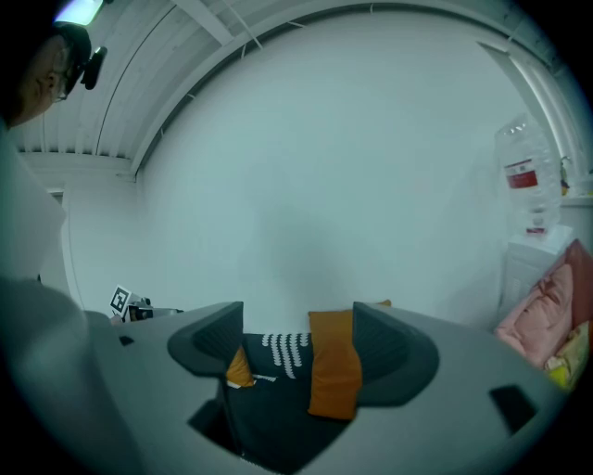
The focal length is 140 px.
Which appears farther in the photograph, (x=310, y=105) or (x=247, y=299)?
(x=247, y=299)

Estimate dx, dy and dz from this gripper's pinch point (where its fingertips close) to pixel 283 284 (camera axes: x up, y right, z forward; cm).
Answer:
(-20.4, -5.6, 59.1)

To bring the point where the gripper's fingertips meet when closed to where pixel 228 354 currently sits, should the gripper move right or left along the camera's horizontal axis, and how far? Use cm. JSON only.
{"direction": "left", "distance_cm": 3.2}

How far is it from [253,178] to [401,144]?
0.719m

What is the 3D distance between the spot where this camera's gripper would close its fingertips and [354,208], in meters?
0.538

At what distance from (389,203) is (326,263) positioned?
374 mm

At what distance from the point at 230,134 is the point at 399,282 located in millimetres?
1209

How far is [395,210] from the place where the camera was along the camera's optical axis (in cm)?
50.1

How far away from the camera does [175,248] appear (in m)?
0.965

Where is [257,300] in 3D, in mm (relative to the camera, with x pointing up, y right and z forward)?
(-383, -228, 761)

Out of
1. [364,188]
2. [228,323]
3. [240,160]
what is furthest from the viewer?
[240,160]

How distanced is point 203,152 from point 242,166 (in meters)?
0.411

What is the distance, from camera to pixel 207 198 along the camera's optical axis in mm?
799

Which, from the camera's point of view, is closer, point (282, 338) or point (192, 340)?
point (192, 340)

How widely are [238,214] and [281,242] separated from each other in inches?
11.47

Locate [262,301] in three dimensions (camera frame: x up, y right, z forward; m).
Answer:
(-0.382, -0.192, 0.750)

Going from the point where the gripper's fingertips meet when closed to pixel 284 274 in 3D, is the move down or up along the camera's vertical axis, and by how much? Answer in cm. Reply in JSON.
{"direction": "down", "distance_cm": 14.6}

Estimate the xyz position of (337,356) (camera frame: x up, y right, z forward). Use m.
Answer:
(-0.521, 0.177, 0.473)

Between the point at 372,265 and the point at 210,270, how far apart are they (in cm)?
95.8

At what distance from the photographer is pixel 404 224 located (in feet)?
1.623

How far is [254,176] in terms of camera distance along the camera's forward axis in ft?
2.238

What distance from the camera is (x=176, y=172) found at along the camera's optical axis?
0.905 m

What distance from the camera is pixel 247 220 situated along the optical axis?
2.359ft

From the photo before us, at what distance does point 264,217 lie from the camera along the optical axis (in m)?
0.688

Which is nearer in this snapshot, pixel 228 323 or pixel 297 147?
pixel 228 323

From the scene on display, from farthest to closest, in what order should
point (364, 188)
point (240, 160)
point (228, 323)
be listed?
point (240, 160) → point (364, 188) → point (228, 323)

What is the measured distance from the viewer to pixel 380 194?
0.513 meters
